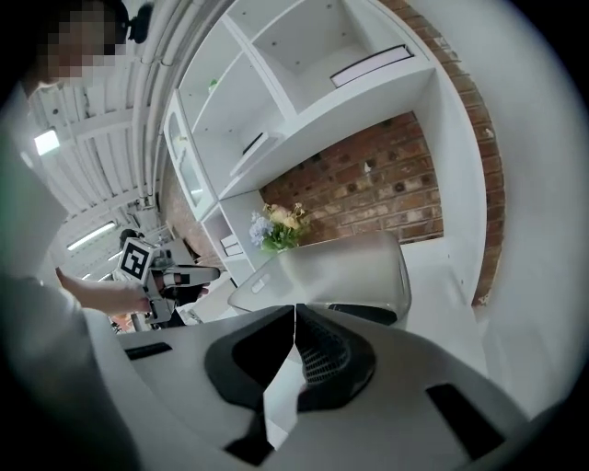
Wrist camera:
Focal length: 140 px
**Guess how far the point at (213, 169) is from the lens.**
0.498 m

**Determine whether the point at (386, 133) is positioned at a distance of less than 0.2 m from the camera. Yes or no?**
no

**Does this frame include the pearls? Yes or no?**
no

**Estimate the camera's range to the box near (350, 267).**
0.382 m

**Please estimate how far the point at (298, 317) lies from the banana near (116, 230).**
no banana in view

